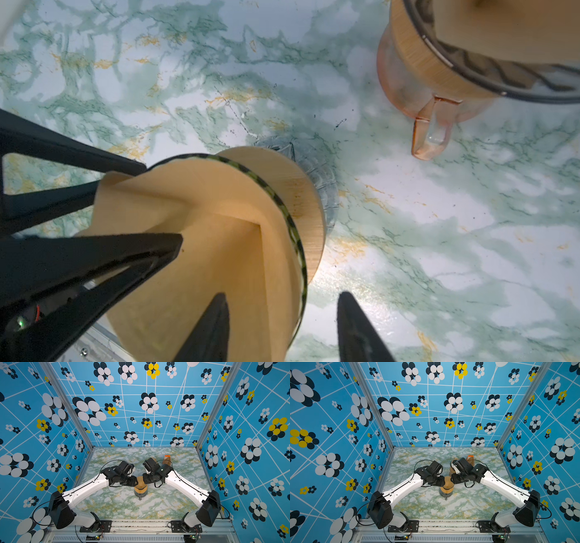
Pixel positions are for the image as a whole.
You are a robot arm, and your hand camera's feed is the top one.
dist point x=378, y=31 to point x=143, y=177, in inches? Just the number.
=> 9.2
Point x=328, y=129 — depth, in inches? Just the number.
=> 10.5
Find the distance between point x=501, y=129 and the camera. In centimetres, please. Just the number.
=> 23.6
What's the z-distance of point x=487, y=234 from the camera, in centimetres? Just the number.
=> 24.9
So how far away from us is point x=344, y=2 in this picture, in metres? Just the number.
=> 0.250
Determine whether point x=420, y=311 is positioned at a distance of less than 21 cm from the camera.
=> no
